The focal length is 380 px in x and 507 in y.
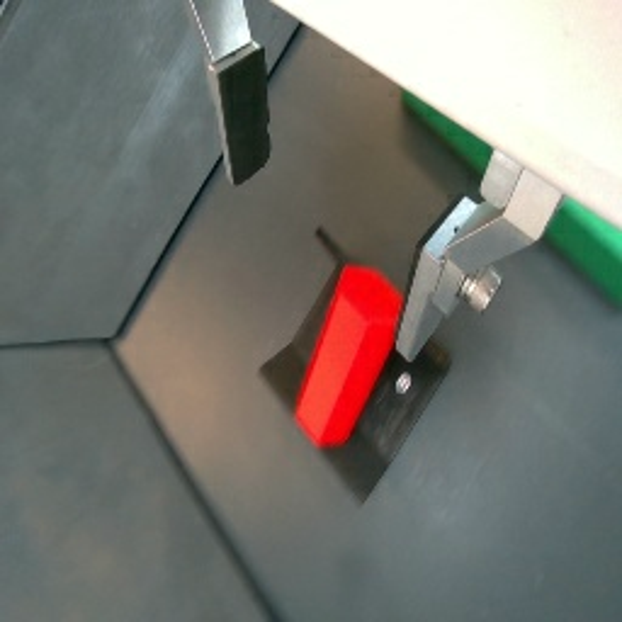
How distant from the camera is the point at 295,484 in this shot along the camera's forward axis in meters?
0.344

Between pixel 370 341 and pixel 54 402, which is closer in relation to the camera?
pixel 370 341

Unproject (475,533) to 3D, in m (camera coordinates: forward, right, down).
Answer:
(0.291, 0.132, 0.129)

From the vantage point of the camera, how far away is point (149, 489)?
14.26 inches

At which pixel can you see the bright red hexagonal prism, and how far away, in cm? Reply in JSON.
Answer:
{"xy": [346, 358], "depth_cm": 25.8}

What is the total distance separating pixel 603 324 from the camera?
28.1 centimetres

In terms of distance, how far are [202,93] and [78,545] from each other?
1.127 ft

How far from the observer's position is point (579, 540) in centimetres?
26.9

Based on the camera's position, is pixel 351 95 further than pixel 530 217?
Yes

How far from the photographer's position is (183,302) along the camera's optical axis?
413 millimetres

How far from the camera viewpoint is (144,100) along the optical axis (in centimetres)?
38.5

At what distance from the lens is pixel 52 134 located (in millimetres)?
375

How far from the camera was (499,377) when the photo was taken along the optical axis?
0.300 meters

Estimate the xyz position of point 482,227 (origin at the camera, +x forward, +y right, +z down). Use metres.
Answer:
(0.099, 0.047, -0.016)

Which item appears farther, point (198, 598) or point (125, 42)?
point (125, 42)

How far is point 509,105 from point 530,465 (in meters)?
0.278

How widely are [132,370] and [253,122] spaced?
339 mm

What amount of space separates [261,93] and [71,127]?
32.3cm
